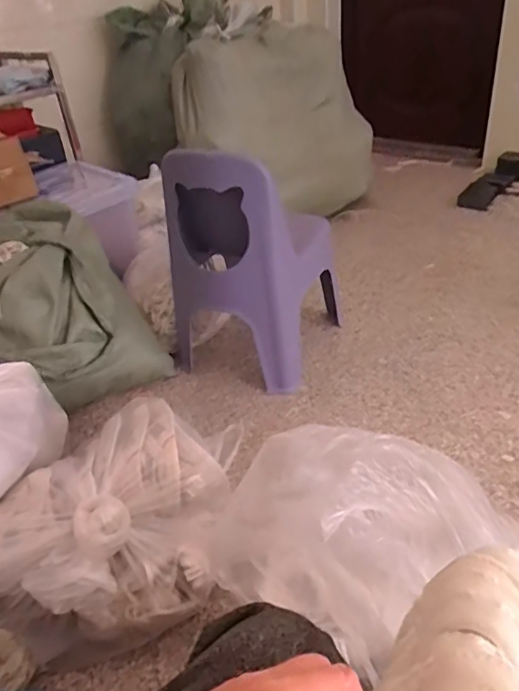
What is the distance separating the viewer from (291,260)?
3.971 ft

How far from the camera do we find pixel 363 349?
56.81 inches

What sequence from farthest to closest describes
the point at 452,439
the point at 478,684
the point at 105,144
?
1. the point at 105,144
2. the point at 452,439
3. the point at 478,684

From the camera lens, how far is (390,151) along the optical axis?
257.5 cm

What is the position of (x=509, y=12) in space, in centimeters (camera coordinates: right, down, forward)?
(97.5, -130.0, 210.7)

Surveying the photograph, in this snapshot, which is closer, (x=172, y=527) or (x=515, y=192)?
(x=172, y=527)

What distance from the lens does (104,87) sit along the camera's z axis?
1.999 m

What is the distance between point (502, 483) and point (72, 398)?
94.5 centimetres

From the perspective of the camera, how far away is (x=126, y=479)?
2.777 feet

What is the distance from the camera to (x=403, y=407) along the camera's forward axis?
4.118 feet

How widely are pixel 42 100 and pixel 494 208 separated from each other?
1.616 metres

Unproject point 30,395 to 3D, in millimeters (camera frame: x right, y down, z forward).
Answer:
(-404, 88, 953)

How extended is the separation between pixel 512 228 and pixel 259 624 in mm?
1867

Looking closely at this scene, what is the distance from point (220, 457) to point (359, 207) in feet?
4.238

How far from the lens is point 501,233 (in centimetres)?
191.5

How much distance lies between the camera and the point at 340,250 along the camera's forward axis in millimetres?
1834

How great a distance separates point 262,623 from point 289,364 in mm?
935

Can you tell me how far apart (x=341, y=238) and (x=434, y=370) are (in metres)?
0.745

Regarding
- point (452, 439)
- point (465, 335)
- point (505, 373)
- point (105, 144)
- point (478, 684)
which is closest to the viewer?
point (478, 684)

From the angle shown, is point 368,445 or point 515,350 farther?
point 515,350

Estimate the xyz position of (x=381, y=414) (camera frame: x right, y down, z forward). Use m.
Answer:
(0.281, 0.160, 1.245)

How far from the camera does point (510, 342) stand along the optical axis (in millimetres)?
1418

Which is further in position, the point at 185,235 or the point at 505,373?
the point at 505,373
